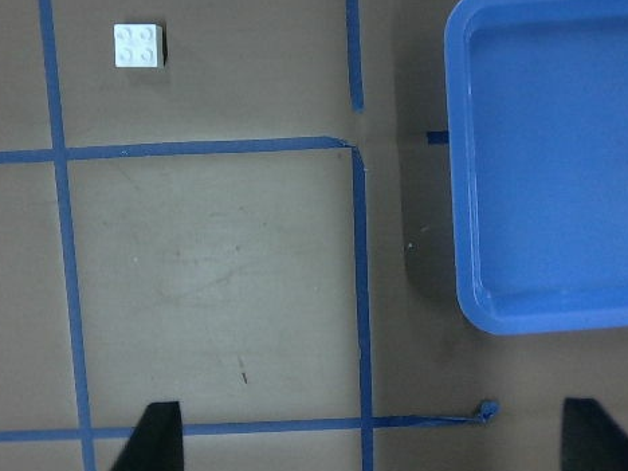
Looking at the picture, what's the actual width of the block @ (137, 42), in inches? My estimate is 1.4 inches.
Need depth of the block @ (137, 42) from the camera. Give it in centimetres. Maybe 47.2 centimetres.
